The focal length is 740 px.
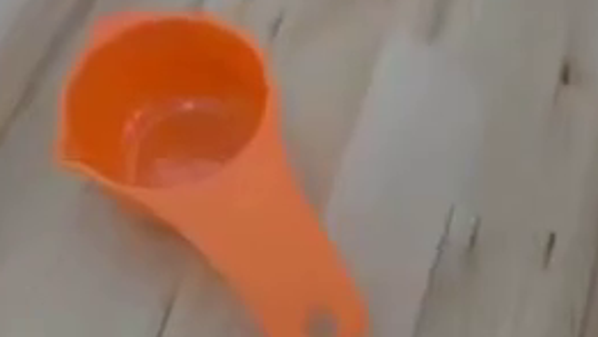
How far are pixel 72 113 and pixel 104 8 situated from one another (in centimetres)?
8.8

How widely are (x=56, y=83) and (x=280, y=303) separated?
0.144 metres

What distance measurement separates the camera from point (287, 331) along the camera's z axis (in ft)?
0.694

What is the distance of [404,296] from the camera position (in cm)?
24.3

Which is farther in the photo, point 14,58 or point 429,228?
point 14,58

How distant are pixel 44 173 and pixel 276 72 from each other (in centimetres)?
9.5

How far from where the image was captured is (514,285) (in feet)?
0.799

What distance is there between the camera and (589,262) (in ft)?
0.810

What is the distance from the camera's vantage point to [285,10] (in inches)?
12.36

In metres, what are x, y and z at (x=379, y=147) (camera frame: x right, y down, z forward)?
(0.030, -0.007, 0.276)

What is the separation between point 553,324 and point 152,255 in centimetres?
13.7

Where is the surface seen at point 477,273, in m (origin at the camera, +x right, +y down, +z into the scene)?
(0.061, 0.036, 0.246)

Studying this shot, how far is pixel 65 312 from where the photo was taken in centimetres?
24.7

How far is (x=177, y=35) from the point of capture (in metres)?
0.266

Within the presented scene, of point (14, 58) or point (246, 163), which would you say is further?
point (14, 58)

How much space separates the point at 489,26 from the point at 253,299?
0.527ft

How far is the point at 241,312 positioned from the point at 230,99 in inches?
3.10

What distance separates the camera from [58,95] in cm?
29.7

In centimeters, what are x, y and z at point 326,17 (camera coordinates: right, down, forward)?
(1.2, -6.1, 31.1)

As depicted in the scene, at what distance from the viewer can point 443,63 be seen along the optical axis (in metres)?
0.296

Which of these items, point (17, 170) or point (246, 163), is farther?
point (17, 170)
